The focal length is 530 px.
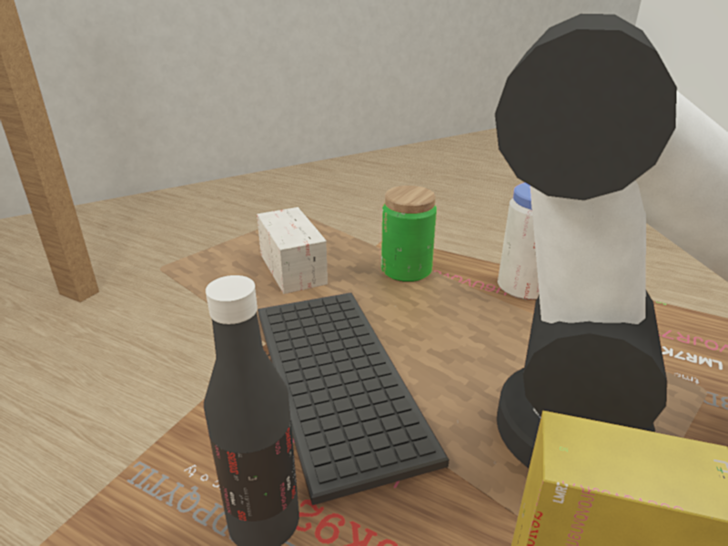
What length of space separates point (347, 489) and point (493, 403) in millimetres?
192

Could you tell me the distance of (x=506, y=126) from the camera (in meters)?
0.359

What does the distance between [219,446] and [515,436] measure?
273mm

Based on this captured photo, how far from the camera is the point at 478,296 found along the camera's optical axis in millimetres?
752

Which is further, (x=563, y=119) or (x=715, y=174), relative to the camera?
(x=715, y=174)

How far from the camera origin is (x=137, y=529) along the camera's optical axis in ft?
1.458

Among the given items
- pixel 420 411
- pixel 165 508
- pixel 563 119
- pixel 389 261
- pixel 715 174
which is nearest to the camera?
pixel 563 119

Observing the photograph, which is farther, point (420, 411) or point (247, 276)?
point (247, 276)

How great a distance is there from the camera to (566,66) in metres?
0.329

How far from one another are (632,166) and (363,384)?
0.343 meters

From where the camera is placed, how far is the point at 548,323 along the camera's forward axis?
455 millimetres

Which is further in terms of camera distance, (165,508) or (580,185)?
(165,508)

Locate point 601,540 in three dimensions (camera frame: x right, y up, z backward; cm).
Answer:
(13.7, -15.4, -30.7)

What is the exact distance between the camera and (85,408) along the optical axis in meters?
1.682

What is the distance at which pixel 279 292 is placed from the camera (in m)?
0.759

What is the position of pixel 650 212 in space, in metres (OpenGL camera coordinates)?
(0.214, 0.045, -0.399)

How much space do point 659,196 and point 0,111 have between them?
214.4 centimetres

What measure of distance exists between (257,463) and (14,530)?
4.369 feet

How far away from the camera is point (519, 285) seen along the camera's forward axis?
73.4 centimetres

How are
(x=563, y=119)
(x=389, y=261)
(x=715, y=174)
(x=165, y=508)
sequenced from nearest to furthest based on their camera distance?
(x=563, y=119) < (x=715, y=174) < (x=165, y=508) < (x=389, y=261)

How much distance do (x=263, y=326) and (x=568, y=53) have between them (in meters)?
0.468

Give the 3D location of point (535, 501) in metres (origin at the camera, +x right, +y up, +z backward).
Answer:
(0.102, -0.136, -0.316)

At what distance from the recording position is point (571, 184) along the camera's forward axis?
1.187ft
